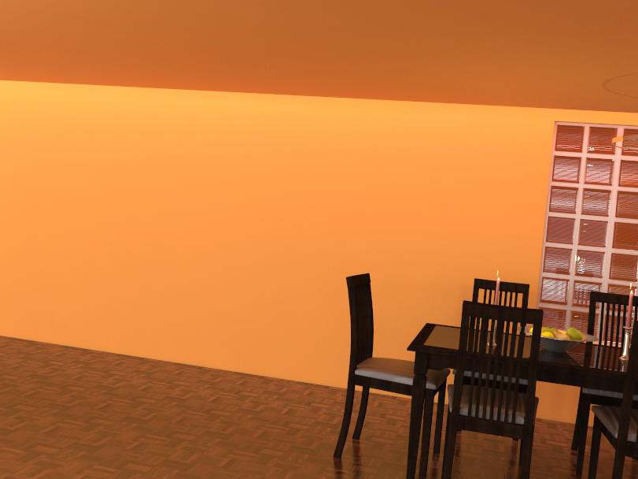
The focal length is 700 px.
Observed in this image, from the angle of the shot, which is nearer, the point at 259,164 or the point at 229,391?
the point at 229,391

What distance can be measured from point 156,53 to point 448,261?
205cm

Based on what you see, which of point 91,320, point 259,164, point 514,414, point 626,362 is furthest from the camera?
point 91,320

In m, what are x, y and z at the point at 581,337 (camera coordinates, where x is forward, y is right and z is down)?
(2.93, 1.11, 0.41)

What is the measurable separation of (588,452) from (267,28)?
2566 millimetres

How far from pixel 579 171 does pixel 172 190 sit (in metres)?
2.53

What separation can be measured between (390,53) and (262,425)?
1.88m

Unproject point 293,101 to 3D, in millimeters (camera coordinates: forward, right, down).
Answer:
(4381, -158, -869)

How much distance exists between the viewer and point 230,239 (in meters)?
4.50

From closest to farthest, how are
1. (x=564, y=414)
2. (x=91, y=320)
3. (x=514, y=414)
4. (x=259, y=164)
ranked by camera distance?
(x=514, y=414) < (x=564, y=414) < (x=259, y=164) < (x=91, y=320)

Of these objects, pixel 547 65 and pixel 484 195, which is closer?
pixel 547 65

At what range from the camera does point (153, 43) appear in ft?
9.68

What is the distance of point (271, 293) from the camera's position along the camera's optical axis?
14.6 ft

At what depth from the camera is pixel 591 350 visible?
3.04 meters

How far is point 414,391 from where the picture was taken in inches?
110

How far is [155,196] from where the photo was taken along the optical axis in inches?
182

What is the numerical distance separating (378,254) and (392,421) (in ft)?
3.37

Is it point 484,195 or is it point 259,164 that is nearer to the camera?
point 484,195

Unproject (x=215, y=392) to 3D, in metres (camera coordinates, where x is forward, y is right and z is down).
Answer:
(3.97, -0.58, 0.87)

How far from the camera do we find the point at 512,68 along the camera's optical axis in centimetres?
279

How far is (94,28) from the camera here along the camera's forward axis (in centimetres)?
278

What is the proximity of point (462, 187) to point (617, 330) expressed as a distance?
3.92ft

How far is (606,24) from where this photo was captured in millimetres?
2092
